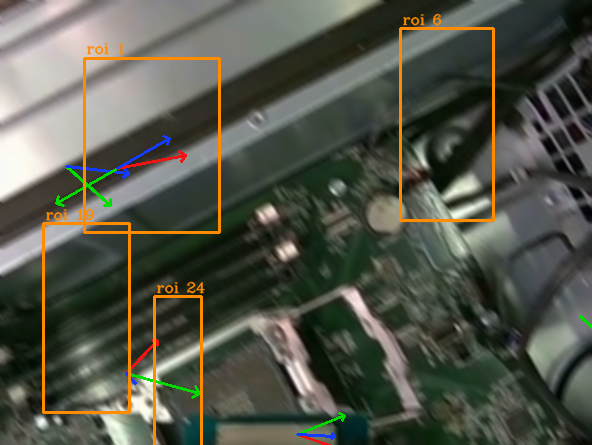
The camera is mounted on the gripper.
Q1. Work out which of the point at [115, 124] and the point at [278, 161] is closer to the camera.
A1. That's the point at [278, 161].

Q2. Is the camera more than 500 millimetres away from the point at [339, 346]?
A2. Nope

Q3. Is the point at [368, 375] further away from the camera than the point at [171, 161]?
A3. Yep

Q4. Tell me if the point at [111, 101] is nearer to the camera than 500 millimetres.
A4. Yep

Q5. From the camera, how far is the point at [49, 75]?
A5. I'd estimate 355 millimetres.

